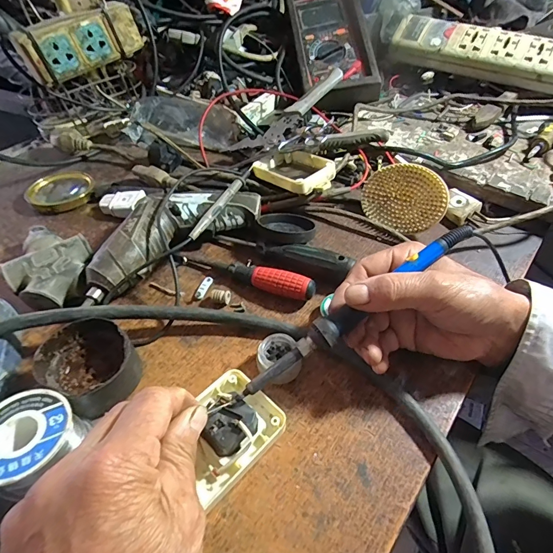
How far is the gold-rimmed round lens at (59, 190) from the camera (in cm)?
43.2
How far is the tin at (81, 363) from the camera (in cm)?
27.5
